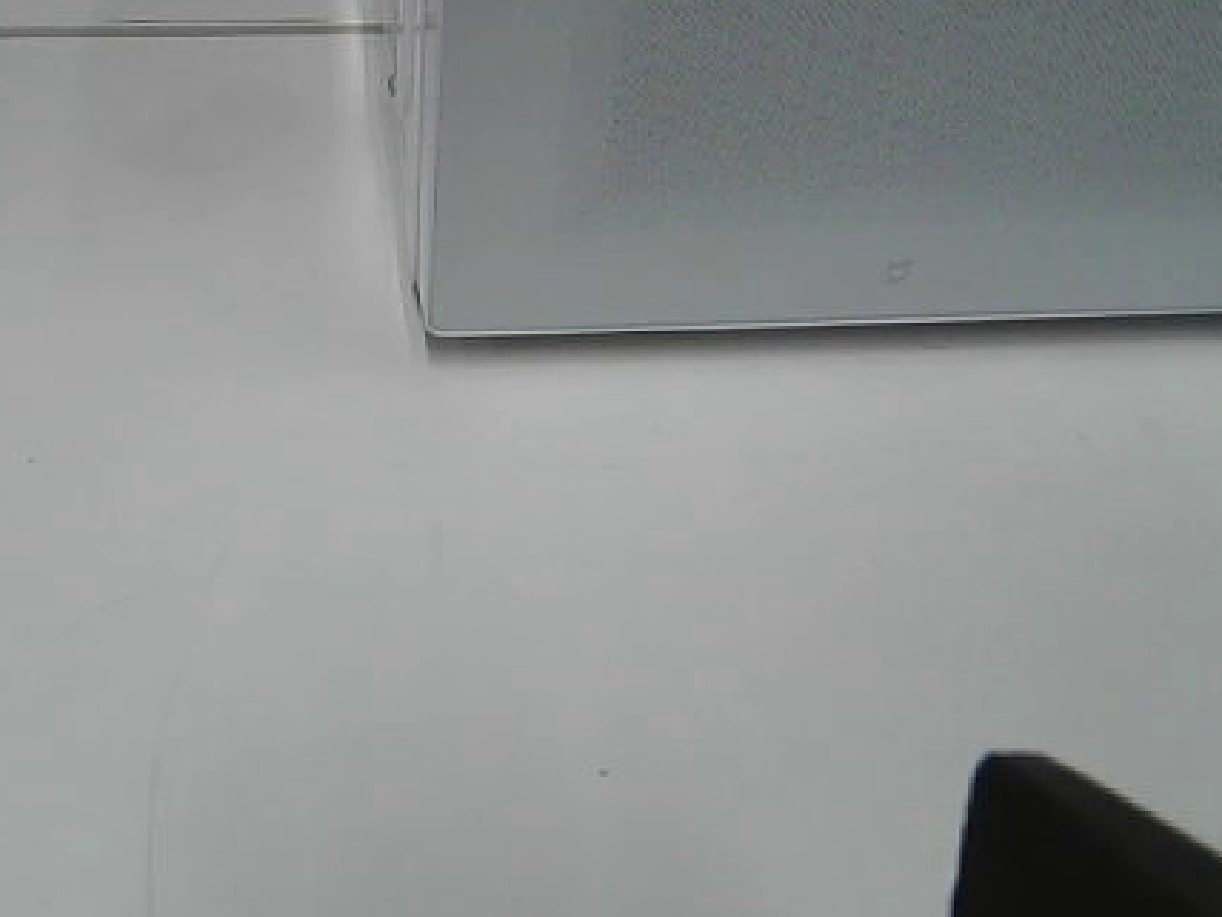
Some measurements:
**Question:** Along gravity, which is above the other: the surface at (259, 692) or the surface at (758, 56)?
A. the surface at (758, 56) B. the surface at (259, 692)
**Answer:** A

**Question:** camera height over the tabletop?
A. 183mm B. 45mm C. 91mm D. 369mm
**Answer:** D

